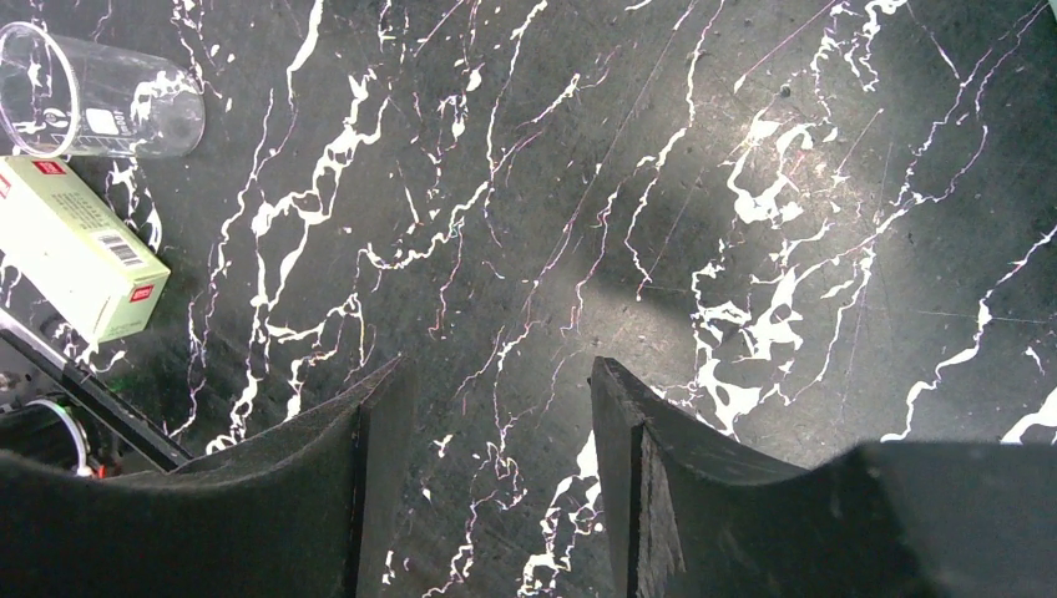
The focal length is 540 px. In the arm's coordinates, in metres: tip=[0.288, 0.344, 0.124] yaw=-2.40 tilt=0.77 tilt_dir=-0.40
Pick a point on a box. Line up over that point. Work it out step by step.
Box: pixel (71, 246)
Where the gripper would land: (595, 301)
Offset right in the image ≈ -0.301 m
Offset up in the image ≈ 0.019 m
Image right, in the arm's axes = (cos(yaw), sin(yaw)) = (cos(-2.40), sin(-2.40)) = (-0.737, -0.675)
Image up, in the arm's axes = (-sin(yaw), cos(yaw)) = (0.675, -0.737)
Move = offset right × image right + offset up × image up = -0.301 × (-0.737, -0.675) + 0.019 × (0.675, -0.737) = (0.235, 0.189) m
Goal = tip + move = (0.288, 0.344) + (0.235, 0.189) = (0.523, 0.533) m
Length of the move = √(0.235² + 0.189²) = 0.302 m
Already lined up (within 0.02 m)? 0.302 ≥ 0.02, so no
